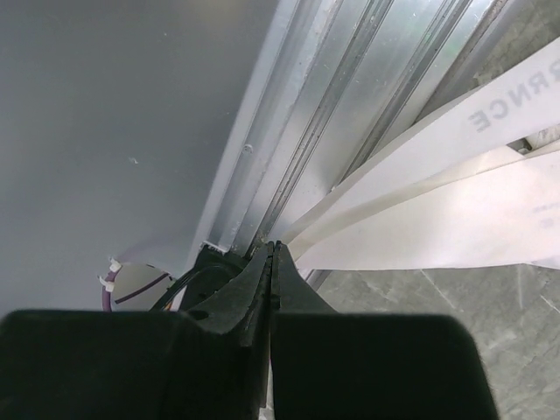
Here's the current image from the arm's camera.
The spot at pixel (422,71) lies at roughly 16.6 cm from the camera.
Of the spot at pixel (395,72) and the spot at pixel (538,358), the camera is farther from the spot at pixel (538,358).
From the look of it, the spot at pixel (375,81) is 17.3 cm from the camera.
The spot at pixel (241,44) lies at roughly 17.7 cm from the camera.
Depth-wise, of the spot at pixel (326,243) and the spot at pixel (95,158), the nearer is the spot at pixel (326,243).
